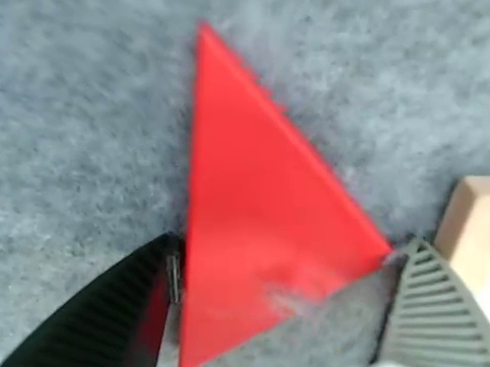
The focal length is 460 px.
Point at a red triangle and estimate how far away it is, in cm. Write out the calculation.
Position in the image: (259, 206)
Opposite edges: (189, 198), (360, 207)
Size in the image = √((360 − 189)² + (207 − 198)²) = 171 px
True size ≈ 4.5 cm
Depth = focal length × true size ÷ size in the image = 460 × 4.5 ÷ 171 = 12.1 cm
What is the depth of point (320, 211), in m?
0.117
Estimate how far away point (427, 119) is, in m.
0.113
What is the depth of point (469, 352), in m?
0.084
